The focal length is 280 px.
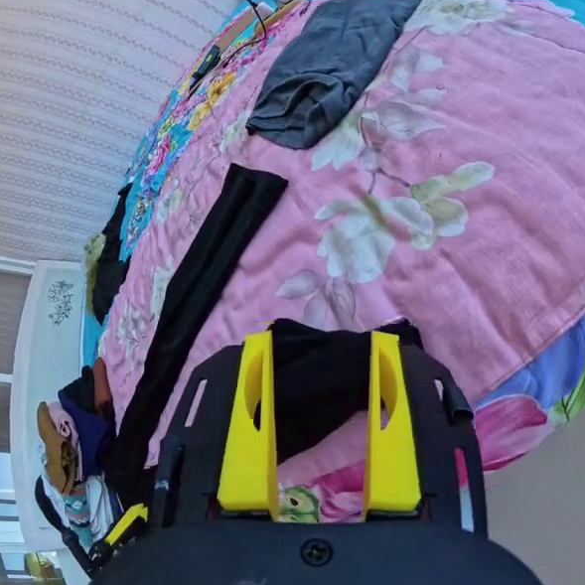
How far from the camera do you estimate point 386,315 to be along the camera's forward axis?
8.97 inches

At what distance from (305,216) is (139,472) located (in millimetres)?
796

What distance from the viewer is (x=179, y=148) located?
870mm

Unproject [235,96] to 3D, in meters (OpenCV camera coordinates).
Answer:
(-0.153, -0.504, 0.625)

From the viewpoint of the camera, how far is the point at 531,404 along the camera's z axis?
0.147m

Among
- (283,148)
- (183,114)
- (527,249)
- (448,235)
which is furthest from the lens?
(183,114)

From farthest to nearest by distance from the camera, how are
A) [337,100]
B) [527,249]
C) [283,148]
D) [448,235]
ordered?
[283,148] → [337,100] → [448,235] → [527,249]

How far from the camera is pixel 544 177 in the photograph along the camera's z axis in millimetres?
146

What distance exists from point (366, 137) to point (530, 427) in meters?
0.332

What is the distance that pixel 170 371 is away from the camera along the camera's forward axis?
1.609 feet

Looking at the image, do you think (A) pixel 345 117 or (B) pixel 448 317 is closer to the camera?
(B) pixel 448 317

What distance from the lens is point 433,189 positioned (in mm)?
219

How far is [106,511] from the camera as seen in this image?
79.9 centimetres

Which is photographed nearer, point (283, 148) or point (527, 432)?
point (527, 432)

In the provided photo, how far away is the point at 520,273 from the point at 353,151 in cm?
22.6

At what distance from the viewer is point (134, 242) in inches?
38.85

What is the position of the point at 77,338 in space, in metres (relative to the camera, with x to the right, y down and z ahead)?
(-1.545, 0.269, 1.661)

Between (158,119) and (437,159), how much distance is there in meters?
1.828

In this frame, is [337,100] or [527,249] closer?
[527,249]

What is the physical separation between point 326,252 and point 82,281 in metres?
2.446

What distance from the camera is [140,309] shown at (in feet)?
2.518

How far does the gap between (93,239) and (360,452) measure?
187.7cm

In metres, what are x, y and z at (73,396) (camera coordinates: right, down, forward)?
(-0.883, 0.374, 0.870)
